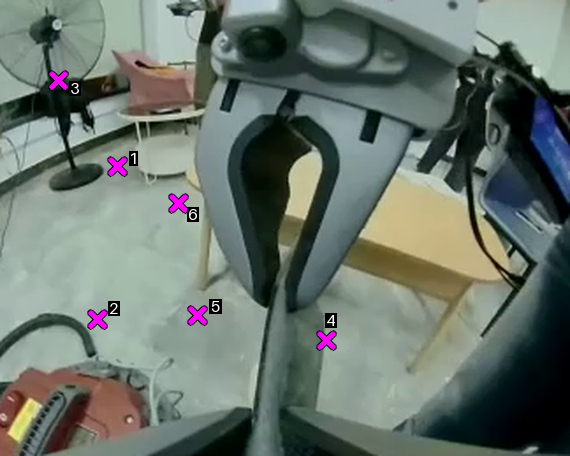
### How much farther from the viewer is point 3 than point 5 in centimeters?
Approx. 82.9 centimetres

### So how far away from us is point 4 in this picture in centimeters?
Approx. 88.3 centimetres

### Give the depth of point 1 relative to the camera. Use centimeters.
Approx. 188.9 centimetres

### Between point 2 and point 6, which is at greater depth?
Point 6

